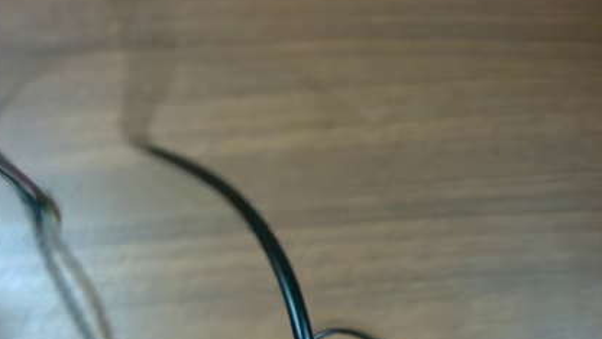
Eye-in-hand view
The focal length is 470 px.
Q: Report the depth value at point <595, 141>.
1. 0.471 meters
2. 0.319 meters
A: 2
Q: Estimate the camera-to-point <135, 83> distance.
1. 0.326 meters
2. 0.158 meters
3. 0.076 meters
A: 1
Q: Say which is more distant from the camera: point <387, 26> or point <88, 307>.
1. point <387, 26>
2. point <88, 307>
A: 1
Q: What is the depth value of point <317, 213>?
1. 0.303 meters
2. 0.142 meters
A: 1
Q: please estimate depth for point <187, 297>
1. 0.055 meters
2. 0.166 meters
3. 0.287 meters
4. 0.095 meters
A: 3
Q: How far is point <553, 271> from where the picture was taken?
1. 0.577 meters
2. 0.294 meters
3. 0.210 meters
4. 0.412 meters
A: 2
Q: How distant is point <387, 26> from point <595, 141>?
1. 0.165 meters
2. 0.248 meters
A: 1
